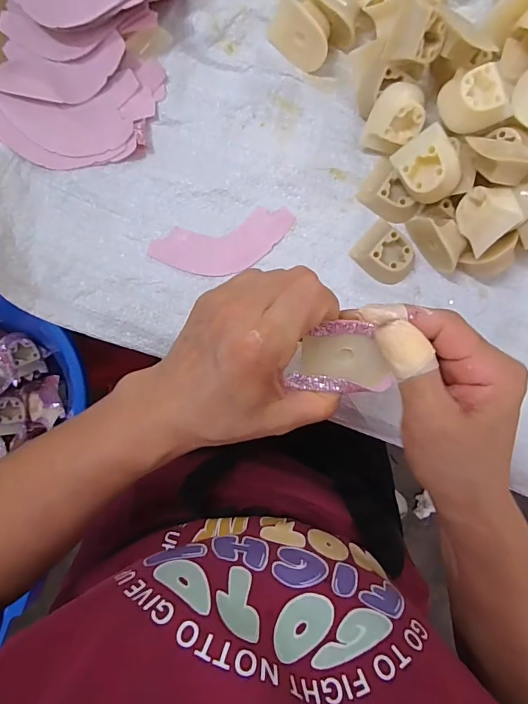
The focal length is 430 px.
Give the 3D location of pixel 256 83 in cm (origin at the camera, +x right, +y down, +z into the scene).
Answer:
(-0.6, -22.0, 35.7)

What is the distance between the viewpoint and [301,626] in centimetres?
21.7

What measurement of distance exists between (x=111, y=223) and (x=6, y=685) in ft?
0.99

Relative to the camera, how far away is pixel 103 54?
13.15 inches

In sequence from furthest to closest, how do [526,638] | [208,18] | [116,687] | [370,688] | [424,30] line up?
[208,18] → [424,30] → [526,638] → [370,688] → [116,687]

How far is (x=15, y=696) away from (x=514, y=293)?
0.41 meters

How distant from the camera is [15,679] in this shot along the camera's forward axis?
0.18 meters

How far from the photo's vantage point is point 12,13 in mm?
341

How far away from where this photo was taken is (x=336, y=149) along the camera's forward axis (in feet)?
1.19

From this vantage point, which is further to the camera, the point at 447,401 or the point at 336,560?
the point at 336,560

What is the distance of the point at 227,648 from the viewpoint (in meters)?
0.19

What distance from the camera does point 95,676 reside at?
0.589 ft

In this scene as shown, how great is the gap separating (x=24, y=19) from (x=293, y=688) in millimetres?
477

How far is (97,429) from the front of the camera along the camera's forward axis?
24.8 cm

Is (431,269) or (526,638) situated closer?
(526,638)

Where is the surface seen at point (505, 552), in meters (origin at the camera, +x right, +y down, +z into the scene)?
(0.131, 0.109, 0.235)

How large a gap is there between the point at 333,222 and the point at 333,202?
17mm

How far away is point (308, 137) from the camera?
36.1 centimetres

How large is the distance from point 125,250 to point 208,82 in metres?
0.15

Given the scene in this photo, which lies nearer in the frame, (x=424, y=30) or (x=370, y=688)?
(x=370, y=688)

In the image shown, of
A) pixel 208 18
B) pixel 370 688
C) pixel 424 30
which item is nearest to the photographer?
pixel 370 688

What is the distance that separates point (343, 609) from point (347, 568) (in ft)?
0.11

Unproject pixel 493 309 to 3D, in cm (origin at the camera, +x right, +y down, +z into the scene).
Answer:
(19.5, -3.6, 37.0)
